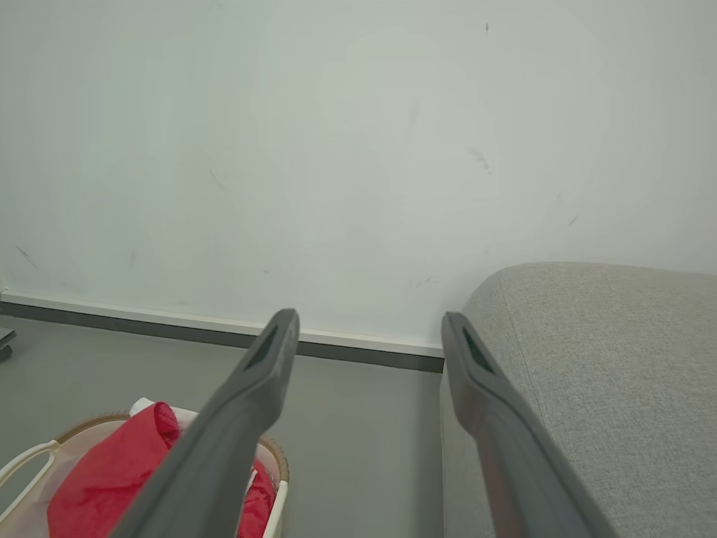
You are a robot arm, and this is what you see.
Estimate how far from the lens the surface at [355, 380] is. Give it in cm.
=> 73.1
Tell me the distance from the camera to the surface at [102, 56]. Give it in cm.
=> 57.5
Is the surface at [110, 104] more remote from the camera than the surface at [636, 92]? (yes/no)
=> yes
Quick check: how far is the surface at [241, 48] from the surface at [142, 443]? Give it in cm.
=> 53.2
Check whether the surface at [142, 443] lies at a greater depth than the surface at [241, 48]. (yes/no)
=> no
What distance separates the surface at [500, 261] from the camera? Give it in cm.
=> 61.3
